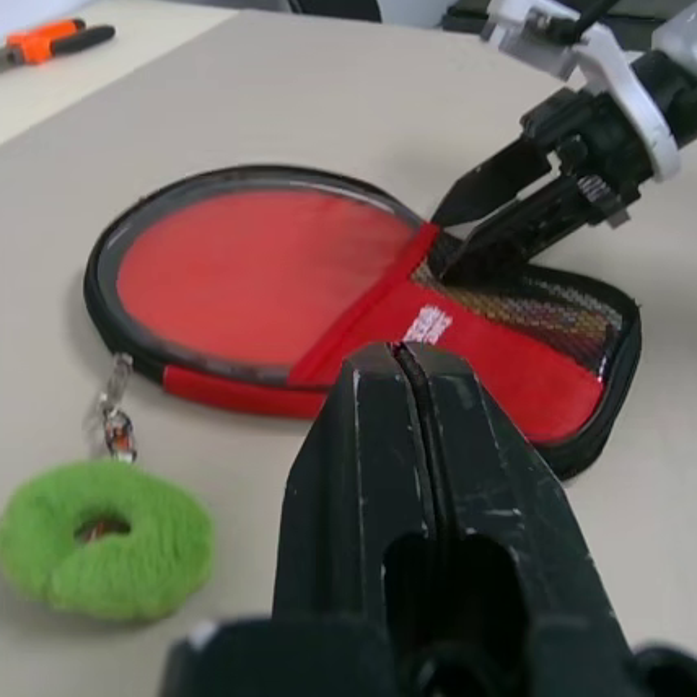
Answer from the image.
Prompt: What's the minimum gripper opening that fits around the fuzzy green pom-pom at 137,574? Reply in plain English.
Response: The fuzzy green pom-pom at 137,574 has a width of 5.1 centimetres.

